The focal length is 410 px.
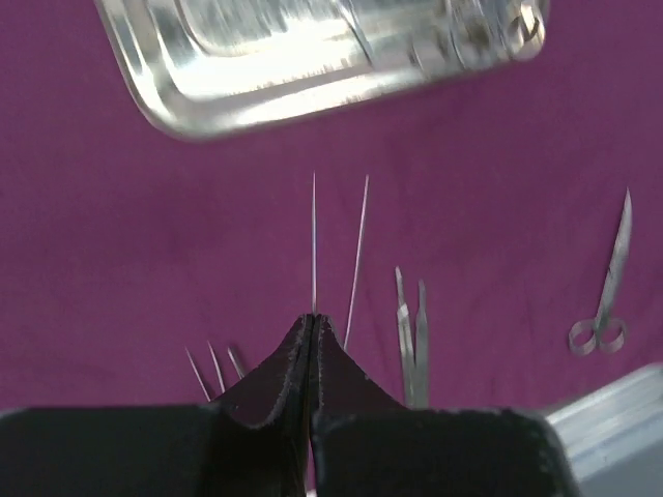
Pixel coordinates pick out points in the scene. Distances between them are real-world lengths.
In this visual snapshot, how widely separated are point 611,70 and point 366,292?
0.730 feet

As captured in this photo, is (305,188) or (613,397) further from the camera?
(613,397)

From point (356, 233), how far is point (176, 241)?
0.115 metres

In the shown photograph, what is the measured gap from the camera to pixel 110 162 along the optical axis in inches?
9.03

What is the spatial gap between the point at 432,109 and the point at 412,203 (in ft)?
0.199

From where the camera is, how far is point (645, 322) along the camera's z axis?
0.343 m

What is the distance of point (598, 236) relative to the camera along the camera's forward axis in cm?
30.7

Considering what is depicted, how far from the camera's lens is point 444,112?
0.839 ft

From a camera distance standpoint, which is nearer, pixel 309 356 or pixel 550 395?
pixel 309 356

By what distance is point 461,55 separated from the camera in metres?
0.245

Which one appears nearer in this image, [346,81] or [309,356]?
[309,356]

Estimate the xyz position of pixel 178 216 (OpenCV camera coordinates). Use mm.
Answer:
(-97, -21, 246)

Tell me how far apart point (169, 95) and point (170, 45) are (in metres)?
0.026

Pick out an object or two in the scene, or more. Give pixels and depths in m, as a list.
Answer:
- cloth (136, 238): 0.245 m

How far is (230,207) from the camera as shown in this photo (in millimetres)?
250

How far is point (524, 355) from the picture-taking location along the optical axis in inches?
12.98

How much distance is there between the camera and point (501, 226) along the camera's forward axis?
288 mm

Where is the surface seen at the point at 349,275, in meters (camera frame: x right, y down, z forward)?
(0.008, 0.017, 0.279)
